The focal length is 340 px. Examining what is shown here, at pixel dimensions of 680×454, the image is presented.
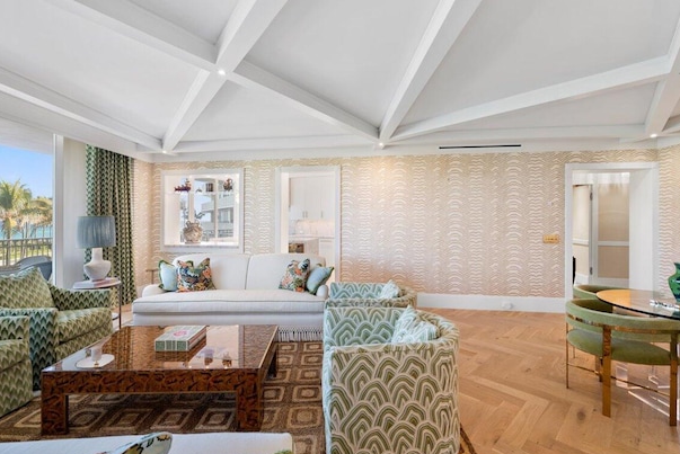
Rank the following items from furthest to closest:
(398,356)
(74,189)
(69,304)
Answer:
(74,189), (69,304), (398,356)

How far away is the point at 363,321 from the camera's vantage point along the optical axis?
7.82ft

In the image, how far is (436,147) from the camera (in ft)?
16.7

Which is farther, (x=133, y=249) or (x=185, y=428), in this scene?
(x=133, y=249)

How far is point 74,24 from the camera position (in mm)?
2340

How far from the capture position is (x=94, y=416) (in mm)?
2232

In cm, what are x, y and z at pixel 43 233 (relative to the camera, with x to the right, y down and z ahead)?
(-349, 8, 400)

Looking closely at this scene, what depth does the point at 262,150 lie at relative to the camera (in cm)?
547

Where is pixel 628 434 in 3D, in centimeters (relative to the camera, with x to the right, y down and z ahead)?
(175, 126, 212)

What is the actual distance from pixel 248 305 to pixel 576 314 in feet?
9.38

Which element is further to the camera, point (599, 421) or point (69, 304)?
point (69, 304)

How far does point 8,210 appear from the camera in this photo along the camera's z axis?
11.7 ft

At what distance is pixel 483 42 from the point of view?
2487 mm

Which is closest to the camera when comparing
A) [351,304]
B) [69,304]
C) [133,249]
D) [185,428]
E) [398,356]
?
[398,356]

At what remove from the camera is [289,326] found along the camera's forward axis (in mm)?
3606

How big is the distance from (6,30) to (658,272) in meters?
7.37

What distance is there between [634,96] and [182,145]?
5723mm

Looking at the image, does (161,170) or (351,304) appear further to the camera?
(161,170)

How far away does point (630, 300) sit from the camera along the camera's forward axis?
8.62 ft

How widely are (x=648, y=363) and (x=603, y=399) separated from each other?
1.20 ft

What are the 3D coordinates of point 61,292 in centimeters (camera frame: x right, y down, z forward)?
(-269, 63, 329)

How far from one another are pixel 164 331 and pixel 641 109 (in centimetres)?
533

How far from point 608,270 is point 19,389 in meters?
8.47
